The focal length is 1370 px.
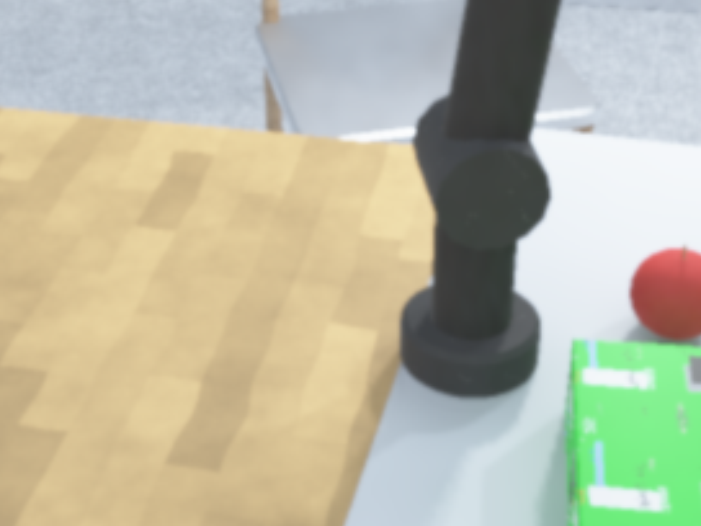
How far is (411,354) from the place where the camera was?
88.1cm

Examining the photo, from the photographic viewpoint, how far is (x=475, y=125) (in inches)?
30.96

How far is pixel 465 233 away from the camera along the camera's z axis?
809mm

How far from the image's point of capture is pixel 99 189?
1087 millimetres

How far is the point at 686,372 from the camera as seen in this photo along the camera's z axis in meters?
0.812

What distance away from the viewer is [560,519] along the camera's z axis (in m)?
0.794

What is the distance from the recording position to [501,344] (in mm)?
868

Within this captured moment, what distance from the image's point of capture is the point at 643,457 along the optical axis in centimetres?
75.3

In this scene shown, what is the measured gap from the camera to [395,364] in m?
0.908
